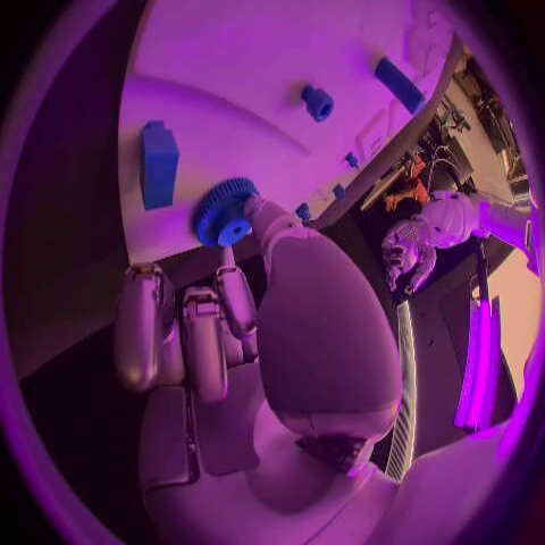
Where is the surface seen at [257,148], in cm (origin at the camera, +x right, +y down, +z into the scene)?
(-0.8, -6.8, 9.1)

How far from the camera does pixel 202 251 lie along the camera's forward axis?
0.572ft

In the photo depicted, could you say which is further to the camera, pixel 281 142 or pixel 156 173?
pixel 281 142

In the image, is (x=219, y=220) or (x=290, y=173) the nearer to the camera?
(x=219, y=220)

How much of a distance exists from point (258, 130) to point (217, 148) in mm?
27

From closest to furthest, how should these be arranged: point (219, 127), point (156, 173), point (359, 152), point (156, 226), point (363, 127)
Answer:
point (156, 173), point (219, 127), point (156, 226), point (363, 127), point (359, 152)

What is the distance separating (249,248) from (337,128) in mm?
204

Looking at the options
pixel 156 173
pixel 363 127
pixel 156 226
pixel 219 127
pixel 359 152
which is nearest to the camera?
pixel 156 173

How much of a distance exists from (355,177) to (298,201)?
0.676ft

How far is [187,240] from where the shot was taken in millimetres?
126

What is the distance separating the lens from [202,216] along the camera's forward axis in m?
0.102

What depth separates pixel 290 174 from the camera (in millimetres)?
144

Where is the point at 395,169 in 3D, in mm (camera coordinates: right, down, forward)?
(1207, -784, 1027)

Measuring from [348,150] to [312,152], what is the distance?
8.4cm

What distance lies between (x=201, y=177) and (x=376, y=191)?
5.730 feet

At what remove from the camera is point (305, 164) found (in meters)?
0.143

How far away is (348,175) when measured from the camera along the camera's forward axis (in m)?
0.254

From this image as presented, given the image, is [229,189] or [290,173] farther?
[290,173]

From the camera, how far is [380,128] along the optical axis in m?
0.144

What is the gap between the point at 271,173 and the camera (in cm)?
12.5

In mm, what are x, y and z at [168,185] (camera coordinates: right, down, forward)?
(-38, -27, 47)

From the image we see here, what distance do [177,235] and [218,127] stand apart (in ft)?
0.256

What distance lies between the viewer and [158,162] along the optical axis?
3.8 centimetres
